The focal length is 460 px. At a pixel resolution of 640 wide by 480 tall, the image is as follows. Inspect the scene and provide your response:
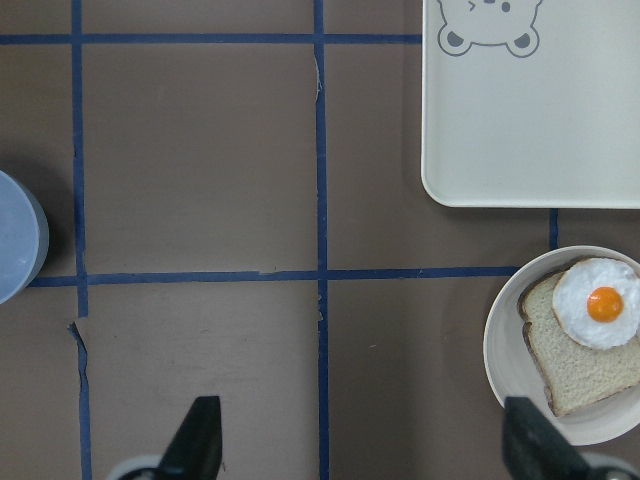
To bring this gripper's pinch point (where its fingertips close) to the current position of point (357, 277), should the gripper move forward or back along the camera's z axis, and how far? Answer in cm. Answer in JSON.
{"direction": "forward", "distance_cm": 31.4}

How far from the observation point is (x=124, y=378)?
1.529 ft

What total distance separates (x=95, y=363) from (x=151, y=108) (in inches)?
10.30

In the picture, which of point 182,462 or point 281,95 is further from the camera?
point 281,95

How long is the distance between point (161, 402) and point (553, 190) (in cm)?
45.5

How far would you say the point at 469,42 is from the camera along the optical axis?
47.2cm

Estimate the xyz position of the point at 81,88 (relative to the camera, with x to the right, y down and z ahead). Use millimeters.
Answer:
(-240, -153, 460)

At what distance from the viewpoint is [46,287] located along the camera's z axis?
46.2 cm

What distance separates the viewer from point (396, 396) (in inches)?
18.78

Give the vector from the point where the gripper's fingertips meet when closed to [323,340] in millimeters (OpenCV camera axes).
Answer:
(-12, 43, 313)

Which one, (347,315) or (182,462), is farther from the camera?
(347,315)

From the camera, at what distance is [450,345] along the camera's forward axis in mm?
479

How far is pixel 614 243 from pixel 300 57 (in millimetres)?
378

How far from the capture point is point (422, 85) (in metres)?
0.47

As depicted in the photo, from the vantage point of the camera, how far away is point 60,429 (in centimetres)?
46.4

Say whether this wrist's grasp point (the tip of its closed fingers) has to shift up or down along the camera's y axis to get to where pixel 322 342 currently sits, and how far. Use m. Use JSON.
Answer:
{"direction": "down", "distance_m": 0.045}

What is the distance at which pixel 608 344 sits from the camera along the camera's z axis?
1.502ft

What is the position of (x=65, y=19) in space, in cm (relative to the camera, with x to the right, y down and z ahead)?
(-25.6, -22.1, 45.9)

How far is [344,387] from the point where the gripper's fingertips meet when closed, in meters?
0.33

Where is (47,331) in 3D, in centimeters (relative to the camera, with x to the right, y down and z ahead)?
(-27.5, 9.0, 46.2)

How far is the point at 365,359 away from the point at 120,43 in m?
0.40

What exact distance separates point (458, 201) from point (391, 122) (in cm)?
10.6

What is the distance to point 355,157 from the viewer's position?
47.2cm

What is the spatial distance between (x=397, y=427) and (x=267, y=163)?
0.989ft
